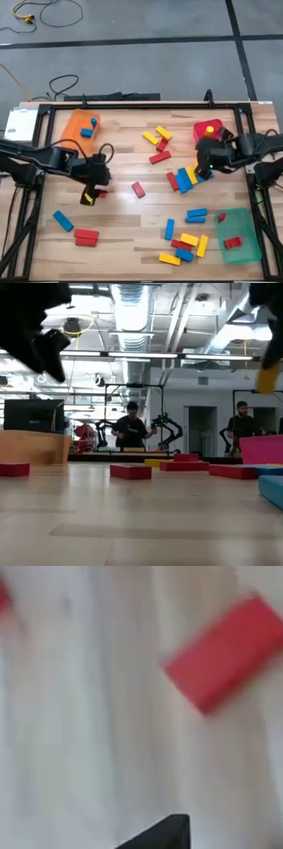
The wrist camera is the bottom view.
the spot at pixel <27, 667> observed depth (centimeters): 28
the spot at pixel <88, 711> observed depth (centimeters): 26
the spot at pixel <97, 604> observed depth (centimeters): 28
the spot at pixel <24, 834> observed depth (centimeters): 25
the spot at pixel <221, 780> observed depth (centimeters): 23
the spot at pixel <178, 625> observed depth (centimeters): 27
